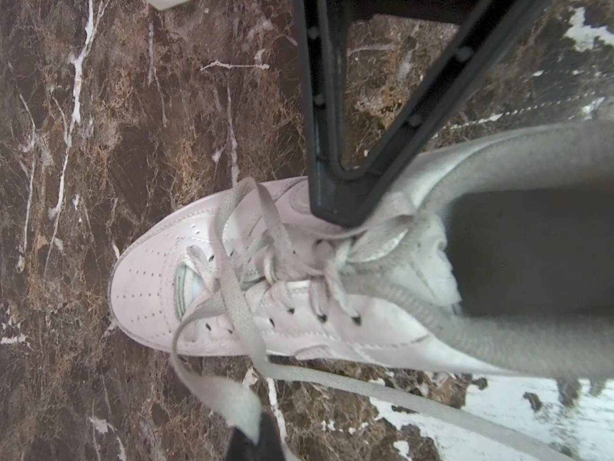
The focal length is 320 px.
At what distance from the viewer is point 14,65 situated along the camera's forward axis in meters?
0.286

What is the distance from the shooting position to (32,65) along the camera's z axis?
280 mm

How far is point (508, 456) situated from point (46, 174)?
396mm

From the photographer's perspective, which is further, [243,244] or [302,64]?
[243,244]

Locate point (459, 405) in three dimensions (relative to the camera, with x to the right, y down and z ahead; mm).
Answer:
(83, 92, 190)

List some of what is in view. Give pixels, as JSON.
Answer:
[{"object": "laces", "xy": [242, 305]}]

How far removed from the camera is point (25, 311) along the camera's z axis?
0.264 m

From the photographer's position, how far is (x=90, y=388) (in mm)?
243

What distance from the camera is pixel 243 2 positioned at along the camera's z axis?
0.768 feet

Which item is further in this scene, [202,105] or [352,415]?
[202,105]

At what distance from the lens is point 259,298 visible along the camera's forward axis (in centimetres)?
12.3

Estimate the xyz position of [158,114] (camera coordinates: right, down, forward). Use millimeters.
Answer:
(-120, -87, 244)

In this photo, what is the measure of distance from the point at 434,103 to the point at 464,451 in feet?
0.605

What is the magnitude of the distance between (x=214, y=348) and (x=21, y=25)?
0.369 metres

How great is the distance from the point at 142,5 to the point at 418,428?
13.74 inches

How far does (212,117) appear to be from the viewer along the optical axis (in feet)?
0.766

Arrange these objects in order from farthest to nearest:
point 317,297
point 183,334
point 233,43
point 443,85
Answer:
point 233,43 → point 183,334 → point 317,297 → point 443,85

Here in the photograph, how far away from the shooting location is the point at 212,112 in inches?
9.21
